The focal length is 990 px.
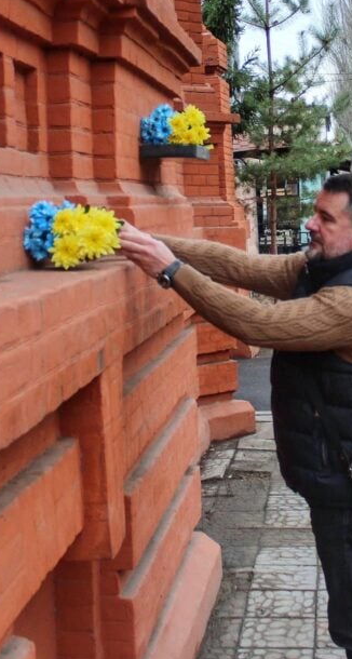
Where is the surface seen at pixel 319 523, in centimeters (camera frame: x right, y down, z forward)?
(44, 60, 313)

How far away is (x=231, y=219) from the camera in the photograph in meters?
8.12

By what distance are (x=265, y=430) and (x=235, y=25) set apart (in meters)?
7.23

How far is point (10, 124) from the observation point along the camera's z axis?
2.88 meters

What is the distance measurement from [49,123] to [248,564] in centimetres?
266

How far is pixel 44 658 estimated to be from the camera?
297cm

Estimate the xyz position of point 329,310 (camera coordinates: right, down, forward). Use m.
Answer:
(0.45, -0.06, 2.90)

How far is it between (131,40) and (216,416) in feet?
14.7

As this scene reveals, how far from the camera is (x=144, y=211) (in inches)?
143

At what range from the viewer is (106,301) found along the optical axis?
9.18ft

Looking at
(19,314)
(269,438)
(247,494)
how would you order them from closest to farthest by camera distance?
(19,314) < (247,494) < (269,438)

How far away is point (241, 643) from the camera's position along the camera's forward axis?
414 centimetres

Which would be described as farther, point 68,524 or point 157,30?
point 157,30

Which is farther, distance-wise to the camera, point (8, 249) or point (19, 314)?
point (8, 249)

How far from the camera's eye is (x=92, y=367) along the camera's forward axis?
8.62 feet

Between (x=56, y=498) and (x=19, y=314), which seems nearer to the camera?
(x=19, y=314)

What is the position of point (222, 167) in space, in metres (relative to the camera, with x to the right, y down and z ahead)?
(0.42, -1.45, 8.86)

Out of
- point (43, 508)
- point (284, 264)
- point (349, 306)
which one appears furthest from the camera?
point (284, 264)

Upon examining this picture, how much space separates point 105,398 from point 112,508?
1.09 ft

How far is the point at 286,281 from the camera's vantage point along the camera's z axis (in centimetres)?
350

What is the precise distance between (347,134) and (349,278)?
13922 millimetres

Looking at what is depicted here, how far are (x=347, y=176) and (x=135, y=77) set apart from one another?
3.68 ft

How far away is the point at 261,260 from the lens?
350 cm
